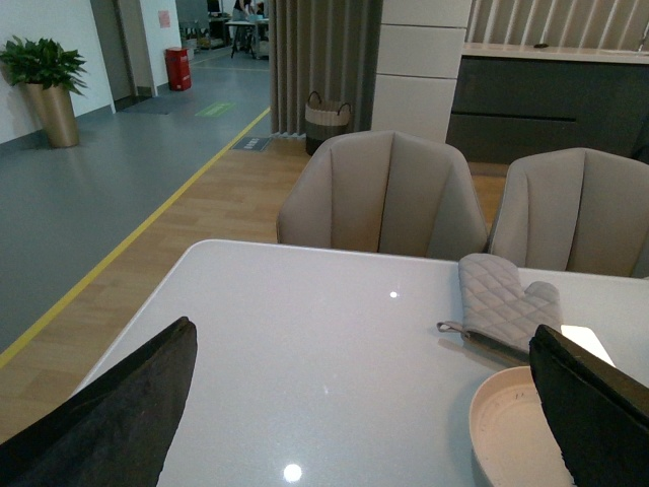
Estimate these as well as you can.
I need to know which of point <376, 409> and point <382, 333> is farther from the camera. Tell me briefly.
Point <382, 333>, by depth.
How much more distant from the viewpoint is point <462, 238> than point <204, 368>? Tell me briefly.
Estimated 12.4 inches.
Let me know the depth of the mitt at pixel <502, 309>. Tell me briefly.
Somewhere near 24.1 inches.
